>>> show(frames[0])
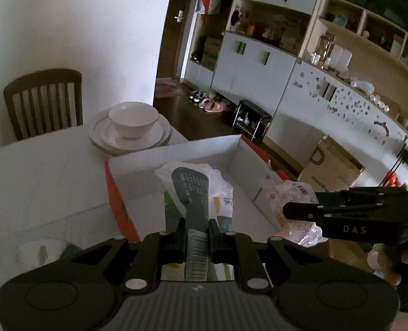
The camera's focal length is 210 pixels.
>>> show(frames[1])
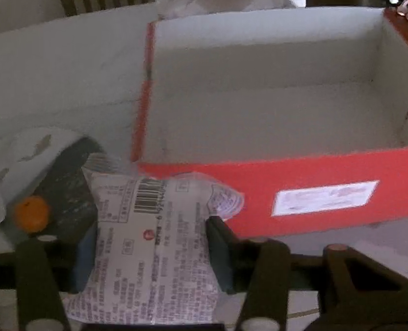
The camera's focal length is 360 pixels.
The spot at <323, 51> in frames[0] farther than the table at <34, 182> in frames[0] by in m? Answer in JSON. {"answer_m": 1.23}
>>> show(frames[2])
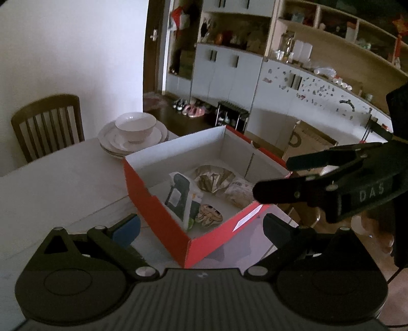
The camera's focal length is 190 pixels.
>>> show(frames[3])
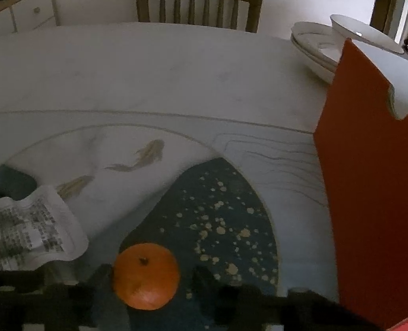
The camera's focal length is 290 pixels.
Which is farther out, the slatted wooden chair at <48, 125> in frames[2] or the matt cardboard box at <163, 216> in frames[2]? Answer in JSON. {"answer": "slatted wooden chair"}
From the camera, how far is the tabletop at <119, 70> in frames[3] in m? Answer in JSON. {"answer_m": 0.35}
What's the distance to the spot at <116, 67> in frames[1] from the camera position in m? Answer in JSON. {"answer_m": 0.52}
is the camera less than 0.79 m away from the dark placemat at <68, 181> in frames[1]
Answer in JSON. {"answer": true}
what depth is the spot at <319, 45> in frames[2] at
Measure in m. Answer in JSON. {"answer_m": 1.41}
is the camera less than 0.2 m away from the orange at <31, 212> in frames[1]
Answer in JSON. {"answer": false}
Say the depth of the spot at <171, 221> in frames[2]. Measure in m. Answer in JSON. {"answer_m": 0.25}
